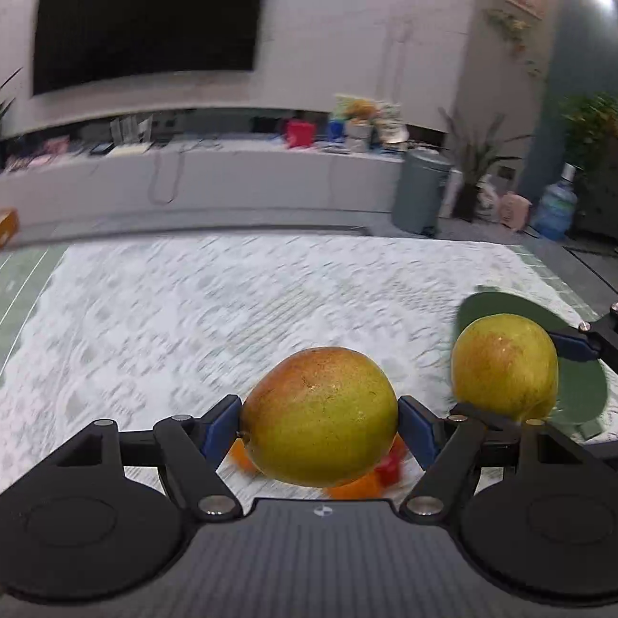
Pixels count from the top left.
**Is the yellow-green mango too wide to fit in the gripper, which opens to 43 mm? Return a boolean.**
true

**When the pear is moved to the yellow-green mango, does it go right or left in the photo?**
left

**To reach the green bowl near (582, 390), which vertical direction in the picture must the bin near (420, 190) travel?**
down

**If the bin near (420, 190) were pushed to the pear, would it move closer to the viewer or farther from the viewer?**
closer

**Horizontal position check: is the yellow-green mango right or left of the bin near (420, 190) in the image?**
left

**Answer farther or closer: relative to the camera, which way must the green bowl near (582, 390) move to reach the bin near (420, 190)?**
farther

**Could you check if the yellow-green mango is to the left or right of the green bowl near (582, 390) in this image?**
left

